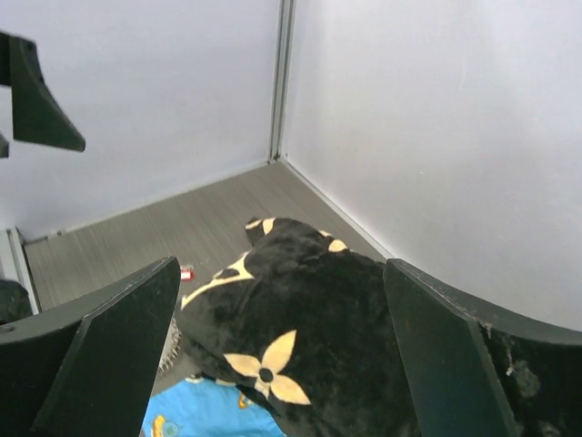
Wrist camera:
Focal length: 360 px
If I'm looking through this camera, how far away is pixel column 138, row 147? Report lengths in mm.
884 millimetres
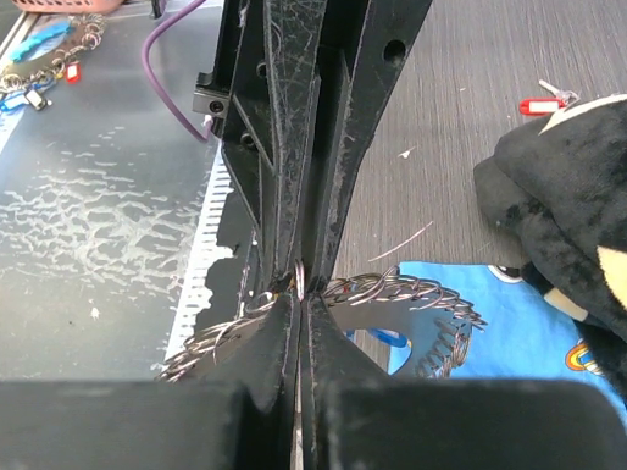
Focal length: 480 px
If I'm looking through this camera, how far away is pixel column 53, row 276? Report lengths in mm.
540 millimetres
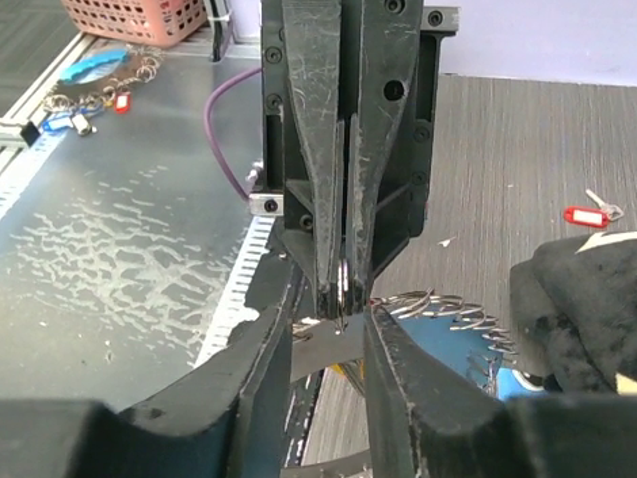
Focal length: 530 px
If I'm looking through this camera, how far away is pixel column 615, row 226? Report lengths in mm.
591 millimetres
